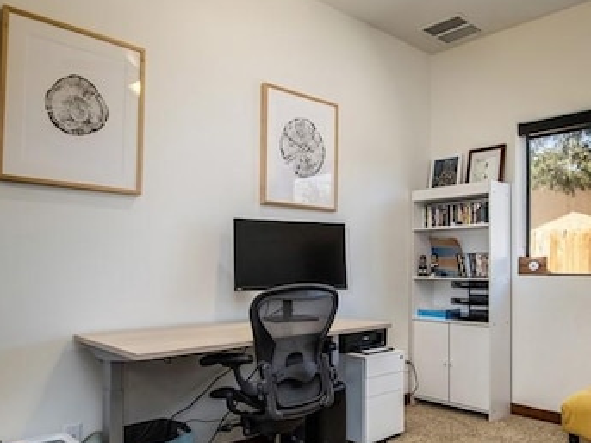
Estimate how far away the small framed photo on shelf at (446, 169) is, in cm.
459.0
